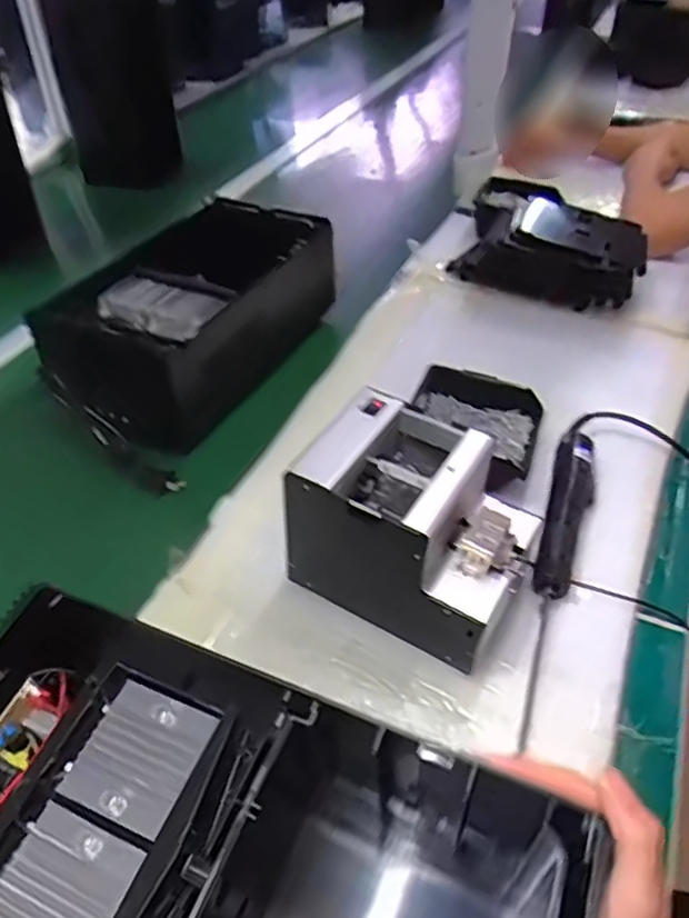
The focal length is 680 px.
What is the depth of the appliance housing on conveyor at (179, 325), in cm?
82.8
